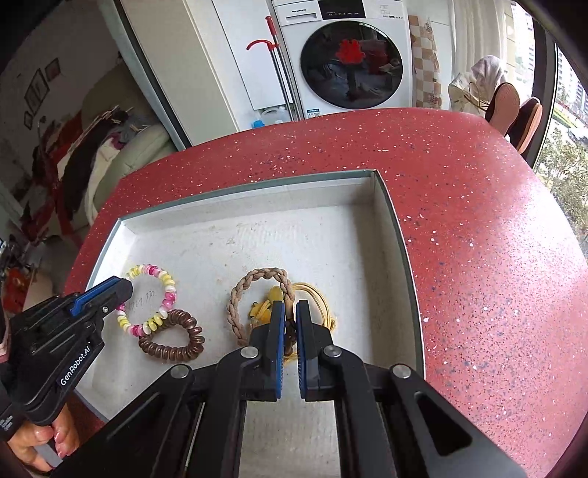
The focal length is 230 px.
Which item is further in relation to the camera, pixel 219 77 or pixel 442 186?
pixel 219 77

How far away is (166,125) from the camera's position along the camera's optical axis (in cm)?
84.9

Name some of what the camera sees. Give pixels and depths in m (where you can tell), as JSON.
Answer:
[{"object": "pink-and-yellow coil bracelet", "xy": [167, 291]}, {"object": "braided brown bracelet", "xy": [257, 279]}, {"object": "red speckled table", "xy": [478, 221], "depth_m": 0.147}, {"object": "grey tray", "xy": [397, 228], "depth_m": 0.125}, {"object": "brown coil hair tie", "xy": [173, 346]}]

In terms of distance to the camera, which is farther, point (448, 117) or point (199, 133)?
point (199, 133)

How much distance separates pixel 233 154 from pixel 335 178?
18.7cm

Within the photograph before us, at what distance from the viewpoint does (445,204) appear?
0.17 meters

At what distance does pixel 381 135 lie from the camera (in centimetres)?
24.2

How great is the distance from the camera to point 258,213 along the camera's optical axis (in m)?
0.20

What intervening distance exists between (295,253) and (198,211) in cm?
10.7

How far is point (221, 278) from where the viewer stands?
0.570 ft

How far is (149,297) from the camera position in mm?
181

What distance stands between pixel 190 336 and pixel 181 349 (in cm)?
1.4

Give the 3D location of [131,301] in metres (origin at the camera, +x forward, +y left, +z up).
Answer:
(0.184, 0.158, -0.051)

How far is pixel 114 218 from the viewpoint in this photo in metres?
0.31

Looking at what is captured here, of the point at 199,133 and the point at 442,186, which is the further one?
the point at 199,133

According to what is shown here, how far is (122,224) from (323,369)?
0.28m

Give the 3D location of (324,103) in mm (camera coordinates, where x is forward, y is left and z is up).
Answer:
(964, -186, 749)

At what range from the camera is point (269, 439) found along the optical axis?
0.10m
